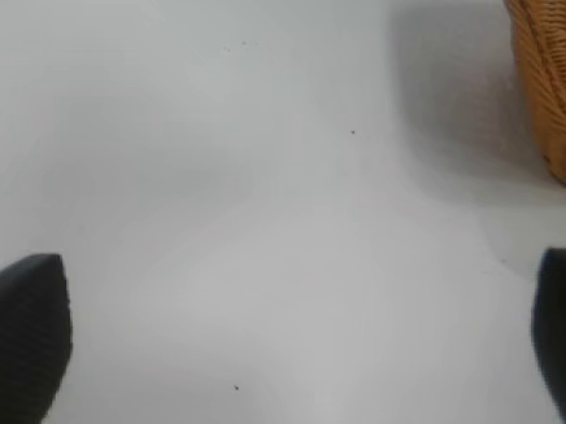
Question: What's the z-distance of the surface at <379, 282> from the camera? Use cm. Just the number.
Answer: 41

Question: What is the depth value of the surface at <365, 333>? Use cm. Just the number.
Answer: 39

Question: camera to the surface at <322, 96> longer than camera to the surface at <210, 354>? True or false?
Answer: True

